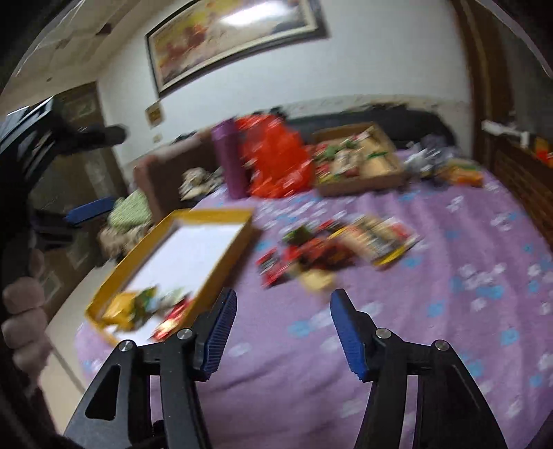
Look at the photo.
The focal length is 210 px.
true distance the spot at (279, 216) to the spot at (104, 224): 261.3 cm
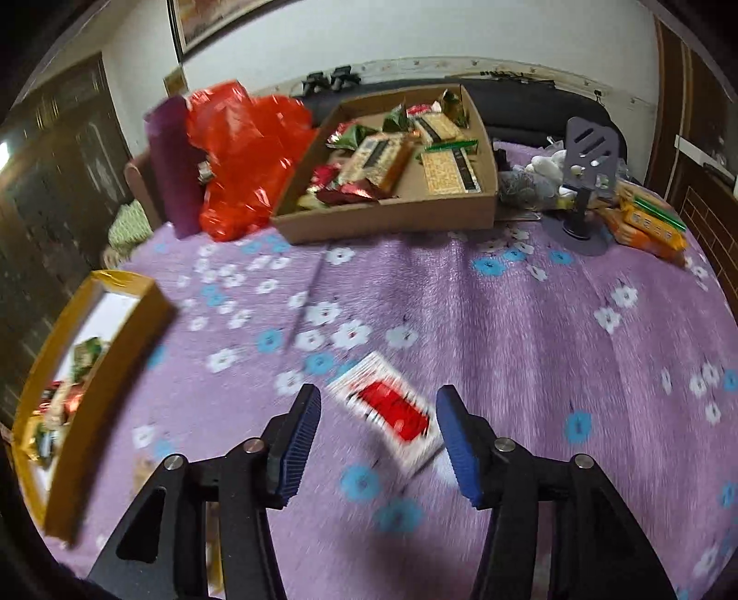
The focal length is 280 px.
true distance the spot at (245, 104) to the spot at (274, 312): 25.2 cm
